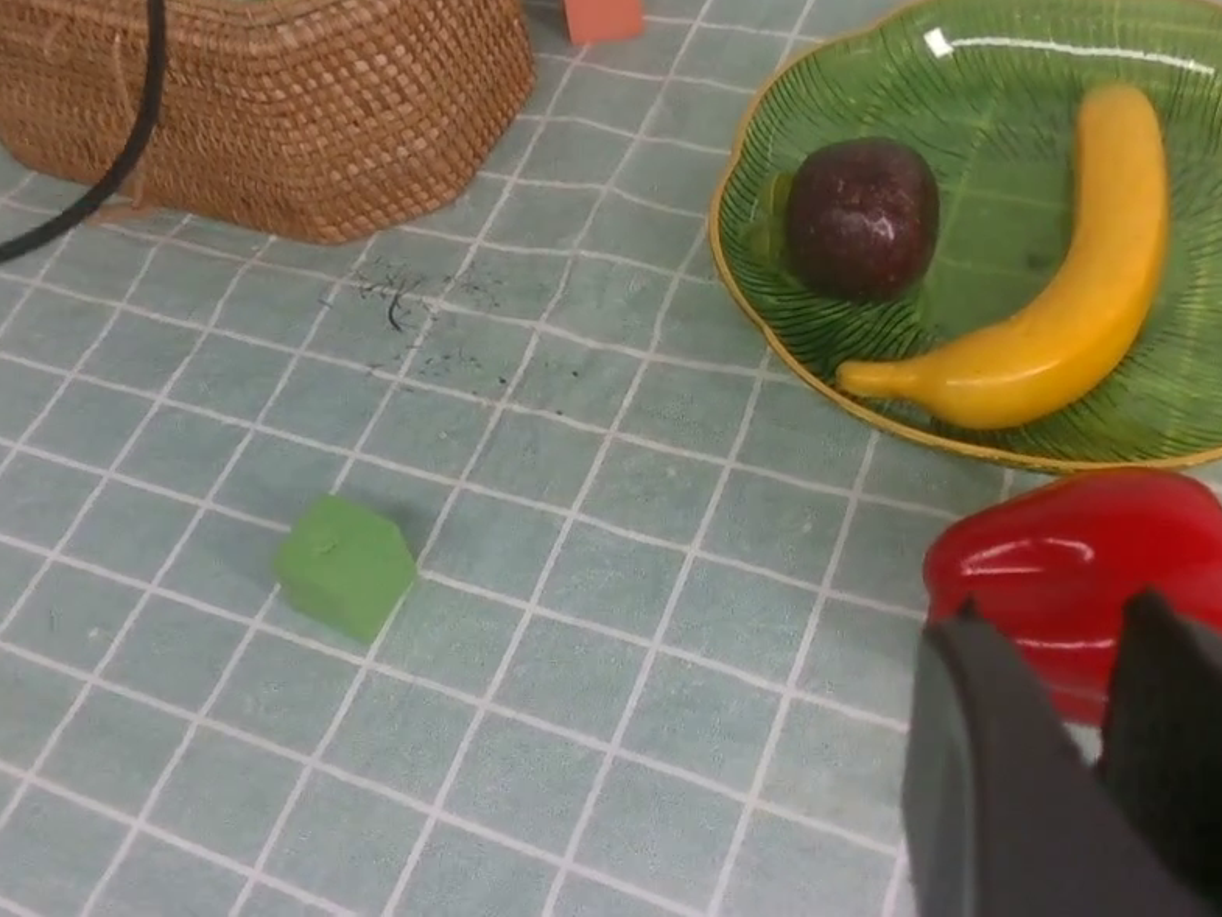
### I'm curious, is the green block at (346, 561) narrower than 10 cm?
yes

### Does the pepper at (1081, 558) have to shift right or left so it's in the horizontal middle of the photo?
left

### Looking at this image, is the pepper at (1081, 558) placed to the right or the left of the green block at (346, 561)?
right

